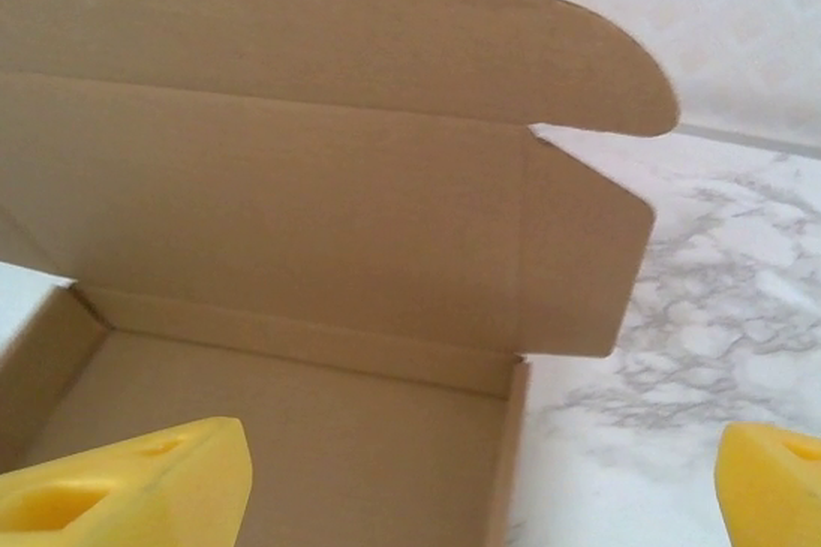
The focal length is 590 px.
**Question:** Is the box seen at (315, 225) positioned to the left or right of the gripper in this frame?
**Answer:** Left

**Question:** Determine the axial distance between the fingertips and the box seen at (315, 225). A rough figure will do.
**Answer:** 0.16 m

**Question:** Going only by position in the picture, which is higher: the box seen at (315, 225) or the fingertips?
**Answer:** The box seen at (315, 225)

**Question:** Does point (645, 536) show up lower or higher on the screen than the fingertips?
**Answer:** Lower

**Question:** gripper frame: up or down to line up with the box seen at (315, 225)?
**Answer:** Down

